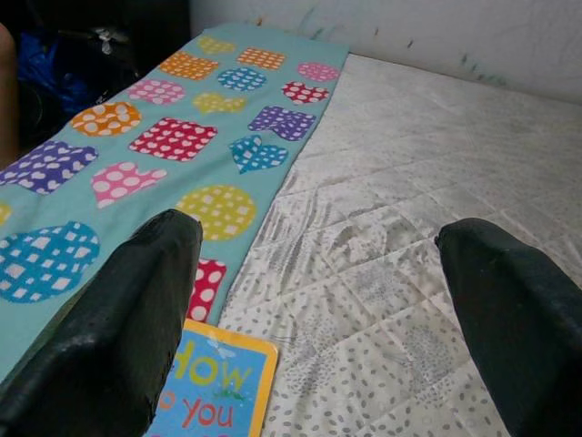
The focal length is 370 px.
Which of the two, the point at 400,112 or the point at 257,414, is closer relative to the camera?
the point at 257,414

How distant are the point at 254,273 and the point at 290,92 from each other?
60.4 cm

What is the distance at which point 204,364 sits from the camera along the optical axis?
426 mm

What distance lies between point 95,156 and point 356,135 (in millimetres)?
558

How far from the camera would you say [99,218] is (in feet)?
1.859

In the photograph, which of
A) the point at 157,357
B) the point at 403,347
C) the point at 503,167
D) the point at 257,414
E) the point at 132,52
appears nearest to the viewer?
the point at 157,357

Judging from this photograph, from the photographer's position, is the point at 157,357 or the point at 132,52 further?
the point at 132,52

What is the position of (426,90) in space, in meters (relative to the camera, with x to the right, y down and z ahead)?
(0.411, -0.385, 1.128)

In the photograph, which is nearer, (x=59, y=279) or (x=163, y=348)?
(x=163, y=348)

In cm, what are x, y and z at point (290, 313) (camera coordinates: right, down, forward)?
(-0.1, 13.2, 50.1)

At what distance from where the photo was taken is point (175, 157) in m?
0.709

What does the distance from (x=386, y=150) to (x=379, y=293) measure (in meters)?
0.405

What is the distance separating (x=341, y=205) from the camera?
0.679 meters

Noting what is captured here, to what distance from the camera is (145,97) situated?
0.849 m

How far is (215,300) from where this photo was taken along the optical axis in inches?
19.41

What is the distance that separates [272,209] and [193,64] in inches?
23.52

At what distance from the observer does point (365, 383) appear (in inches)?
17.44

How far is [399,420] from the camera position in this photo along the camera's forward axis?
41.7 cm

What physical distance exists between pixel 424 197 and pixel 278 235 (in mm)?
316

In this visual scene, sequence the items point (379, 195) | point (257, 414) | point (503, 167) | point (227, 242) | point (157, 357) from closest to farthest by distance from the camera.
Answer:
point (157, 357)
point (257, 414)
point (227, 242)
point (379, 195)
point (503, 167)

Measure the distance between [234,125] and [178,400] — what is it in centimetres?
58.6

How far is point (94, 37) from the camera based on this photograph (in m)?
1.117

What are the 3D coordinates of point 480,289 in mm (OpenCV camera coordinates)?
(42, 16, 82)
